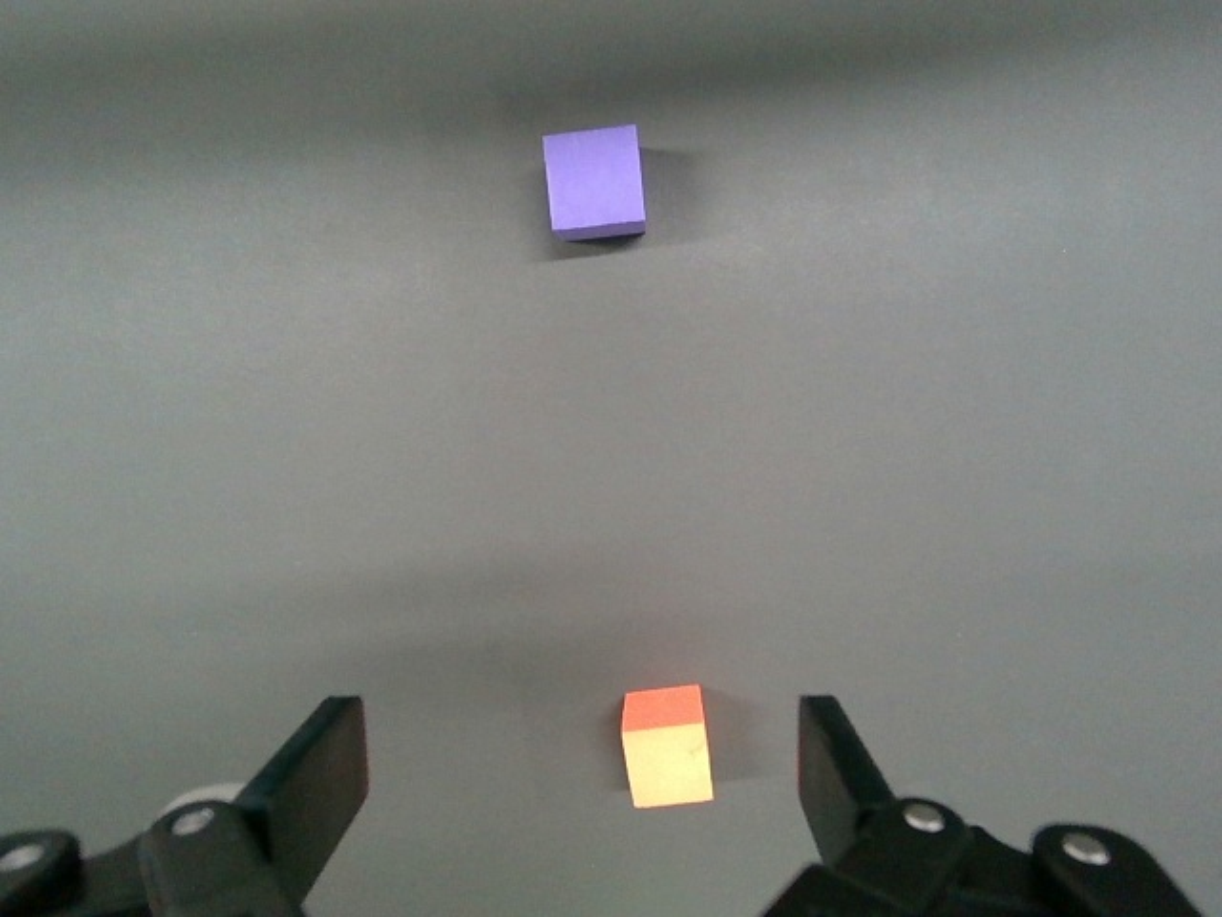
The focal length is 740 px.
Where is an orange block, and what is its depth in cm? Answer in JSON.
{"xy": [667, 751], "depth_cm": 54.1}
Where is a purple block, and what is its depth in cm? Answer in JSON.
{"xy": [594, 182], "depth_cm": 48.1}
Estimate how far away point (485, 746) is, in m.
0.612
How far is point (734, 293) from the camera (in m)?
0.539
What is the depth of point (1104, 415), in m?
0.538
